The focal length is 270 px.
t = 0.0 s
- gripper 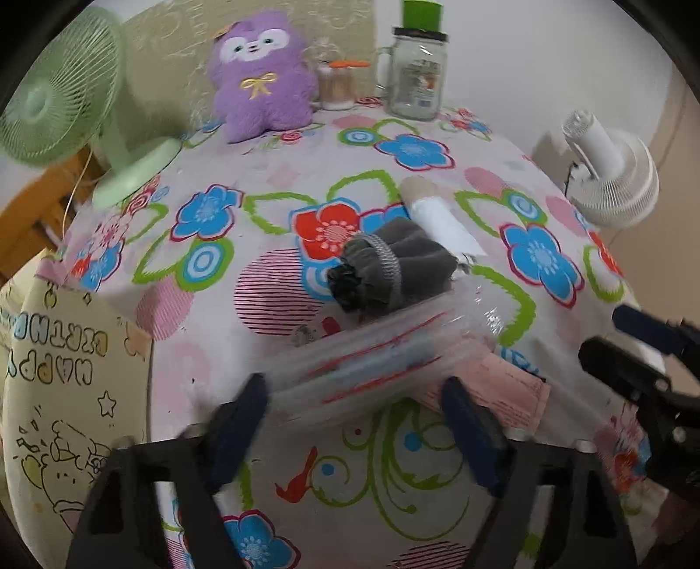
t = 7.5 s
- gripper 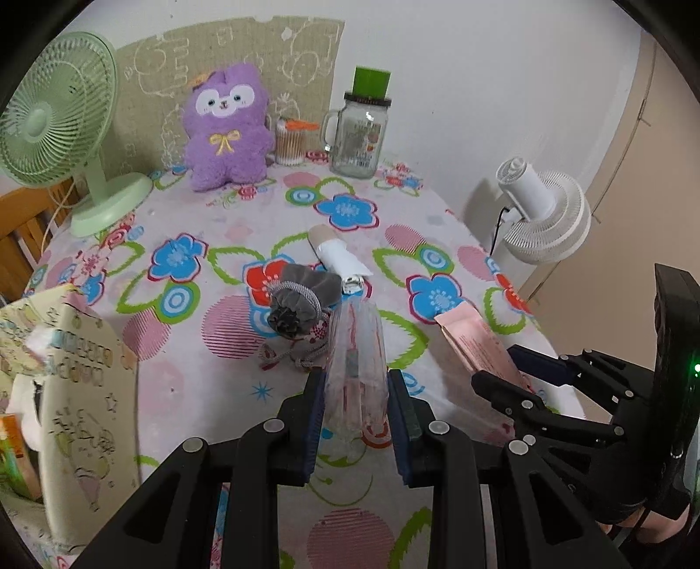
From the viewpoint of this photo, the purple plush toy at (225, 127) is 11.1 in away.
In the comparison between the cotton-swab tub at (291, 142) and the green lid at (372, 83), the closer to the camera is the green lid.
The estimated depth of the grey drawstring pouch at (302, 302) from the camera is 7.4 in.
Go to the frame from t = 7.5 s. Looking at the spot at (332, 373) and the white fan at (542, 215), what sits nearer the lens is the spot at (332, 373).
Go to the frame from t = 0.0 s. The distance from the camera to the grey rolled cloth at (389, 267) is 4.7 in.
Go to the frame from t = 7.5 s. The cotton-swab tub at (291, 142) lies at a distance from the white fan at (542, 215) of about 23.0 in.
